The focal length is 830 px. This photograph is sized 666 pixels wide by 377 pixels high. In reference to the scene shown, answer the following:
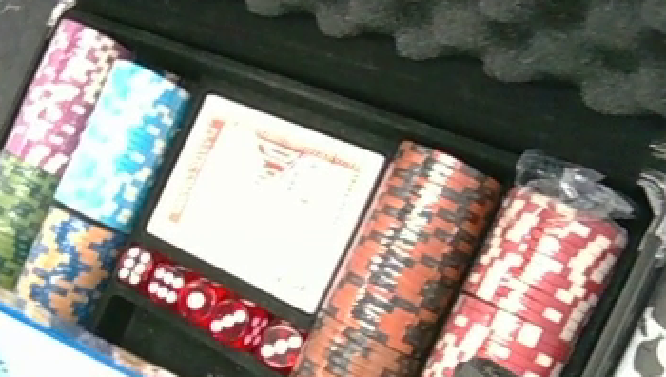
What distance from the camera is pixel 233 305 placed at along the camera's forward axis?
1.056ft

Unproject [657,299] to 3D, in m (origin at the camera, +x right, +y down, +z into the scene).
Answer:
(0.109, 0.038, 0.286)

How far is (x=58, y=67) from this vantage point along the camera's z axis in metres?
0.37

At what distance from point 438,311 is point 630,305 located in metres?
0.06

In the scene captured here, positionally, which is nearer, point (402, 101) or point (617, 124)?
point (617, 124)

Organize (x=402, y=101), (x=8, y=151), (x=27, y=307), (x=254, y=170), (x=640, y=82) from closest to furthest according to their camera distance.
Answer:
(x=640, y=82) → (x=27, y=307) → (x=402, y=101) → (x=254, y=170) → (x=8, y=151)

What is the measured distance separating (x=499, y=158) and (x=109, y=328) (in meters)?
0.18

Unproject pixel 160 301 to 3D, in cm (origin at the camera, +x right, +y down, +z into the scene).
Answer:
(-7.2, 4.7, 33.7)

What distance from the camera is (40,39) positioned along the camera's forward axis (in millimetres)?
452

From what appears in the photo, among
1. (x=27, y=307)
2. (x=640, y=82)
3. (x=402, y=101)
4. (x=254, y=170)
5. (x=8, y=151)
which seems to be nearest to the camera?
(x=640, y=82)

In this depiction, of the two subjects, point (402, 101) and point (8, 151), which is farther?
point (8, 151)

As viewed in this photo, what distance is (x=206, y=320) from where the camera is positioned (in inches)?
12.79

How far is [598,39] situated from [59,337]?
0.19 meters

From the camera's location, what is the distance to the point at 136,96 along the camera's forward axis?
0.35 m

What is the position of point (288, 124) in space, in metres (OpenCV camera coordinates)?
(-0.019, -0.025, 0.338)

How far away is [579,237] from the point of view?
0.844ft

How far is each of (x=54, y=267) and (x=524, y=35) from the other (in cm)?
20.9

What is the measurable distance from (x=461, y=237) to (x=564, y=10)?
3.05 inches

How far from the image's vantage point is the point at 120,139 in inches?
13.75

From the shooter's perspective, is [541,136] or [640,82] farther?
[541,136]

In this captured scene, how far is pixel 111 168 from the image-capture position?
34.8 cm

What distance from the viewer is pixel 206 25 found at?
34.9 centimetres

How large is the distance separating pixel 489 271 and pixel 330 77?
0.10 metres
